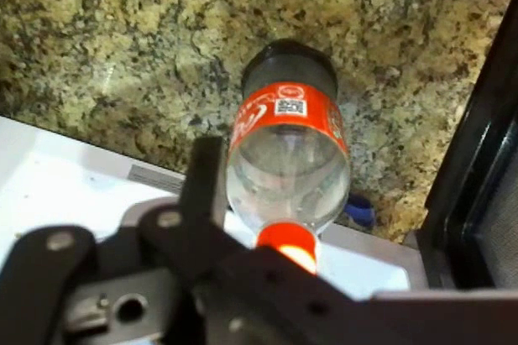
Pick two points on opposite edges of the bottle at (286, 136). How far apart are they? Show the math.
True size ≈ 6.6 cm
Edge pixels: (232, 131), (346, 143)
Size in the image = √((346 - 232)² + (143 - 131)²) = 115 px
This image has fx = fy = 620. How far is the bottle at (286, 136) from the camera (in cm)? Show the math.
Distance from the camera = focal length · true size / size in the image = 620 · 6.6 / 115 = 35.6 cm
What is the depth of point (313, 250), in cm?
29.4
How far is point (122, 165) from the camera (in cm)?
48.3
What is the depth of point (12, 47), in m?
0.48
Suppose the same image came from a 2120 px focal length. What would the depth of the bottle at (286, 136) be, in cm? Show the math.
Distance from the camera = focal length · true size / size in the image = 2120 · 6.6 / 115 = 121.7 cm
